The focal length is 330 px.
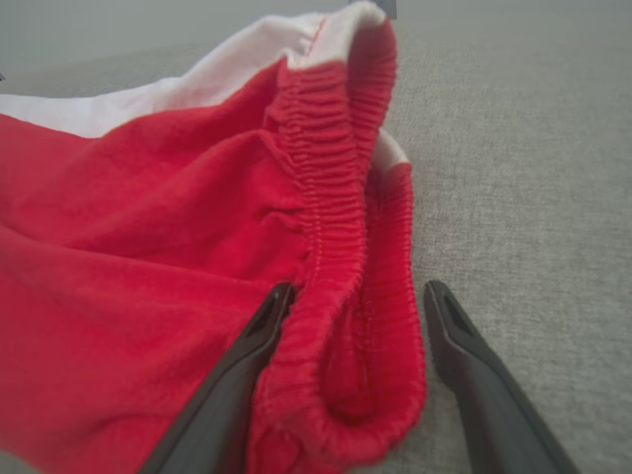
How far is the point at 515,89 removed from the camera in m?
0.146

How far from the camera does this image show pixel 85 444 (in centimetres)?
9.0

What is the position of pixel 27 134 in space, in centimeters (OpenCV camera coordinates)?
(-15.0, -5.3, 18.5)

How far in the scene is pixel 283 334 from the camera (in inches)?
3.20

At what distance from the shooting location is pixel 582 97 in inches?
5.17

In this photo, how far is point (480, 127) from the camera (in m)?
0.133

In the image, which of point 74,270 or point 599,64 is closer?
point 74,270

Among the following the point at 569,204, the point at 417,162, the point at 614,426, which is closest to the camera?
the point at 614,426

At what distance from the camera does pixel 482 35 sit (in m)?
0.194

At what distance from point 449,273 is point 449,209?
27 mm

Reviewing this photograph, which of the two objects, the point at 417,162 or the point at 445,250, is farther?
the point at 417,162

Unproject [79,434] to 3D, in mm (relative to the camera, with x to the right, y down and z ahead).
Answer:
(-66, 55, 91)

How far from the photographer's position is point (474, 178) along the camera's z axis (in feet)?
0.381

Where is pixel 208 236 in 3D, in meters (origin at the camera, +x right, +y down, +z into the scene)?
(-0.036, 0.000, 0.115)

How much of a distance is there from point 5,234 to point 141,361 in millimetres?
82

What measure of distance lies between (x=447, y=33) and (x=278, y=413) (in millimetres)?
237

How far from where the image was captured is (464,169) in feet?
0.394

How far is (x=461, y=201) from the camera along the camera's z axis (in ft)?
0.364

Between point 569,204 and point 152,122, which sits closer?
point 569,204

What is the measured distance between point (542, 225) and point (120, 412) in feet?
0.446

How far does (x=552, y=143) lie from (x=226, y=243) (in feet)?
0.419

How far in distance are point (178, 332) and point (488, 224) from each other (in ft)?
0.338

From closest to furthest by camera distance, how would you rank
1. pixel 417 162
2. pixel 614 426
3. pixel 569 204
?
pixel 614 426 < pixel 569 204 < pixel 417 162
